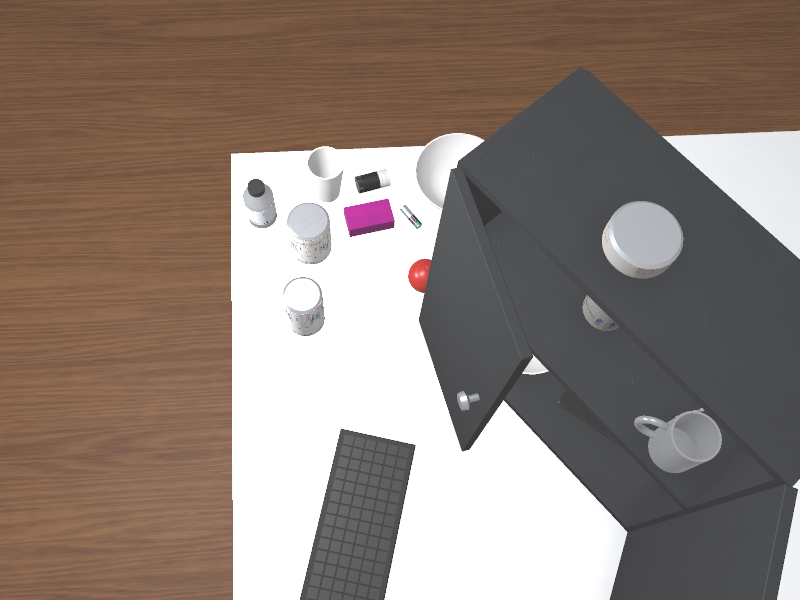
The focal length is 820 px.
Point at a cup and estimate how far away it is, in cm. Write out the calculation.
Pixel: (325, 167)
Opposite edges: (325, 146), (325, 201)
Span in pixels = 201 - 146 = 55 px
Real span: about 10.3 cm
Depth = focal length * real span / span in pixels = 820 * 10.3 / 55 = 153.6 cm
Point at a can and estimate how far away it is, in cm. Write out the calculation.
Pixel: (304, 306)
Opposite edges: (285, 310), (322, 302)
Span in pixels = sqrt((322 - 285)^2 + (310 - 302)^2) = 38 px
Real span: about 6.2 cm
Depth = focal length * real span / span in pixels = 820 * 6.2 / 38 = 133.8 cm
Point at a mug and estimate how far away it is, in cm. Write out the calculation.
Pixel: (688, 438)
Opposite edges: (648, 445), (721, 438)
Span in pixels = sqrt((721 - 648)^2 + (445 - 438)^2) = 73 px
Real span: about 9.5 cm
Depth = focal length * real span / span in pixels = 820 * 9.5 / 73 = 106.7 cm
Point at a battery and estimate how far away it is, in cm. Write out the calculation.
Pixel: (372, 181)
Opposite edges: (356, 185), (388, 177)
Span in pixels = sqrt((388 - 356)^2 + (185 - 177)^2) = 33 px
Real span: about 6.2 cm
Depth = focal length * real span / span in pixels = 820 * 6.2 / 33 = 154.1 cm
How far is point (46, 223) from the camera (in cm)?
243.3
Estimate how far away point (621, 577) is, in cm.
129.3
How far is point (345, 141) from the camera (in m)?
2.587
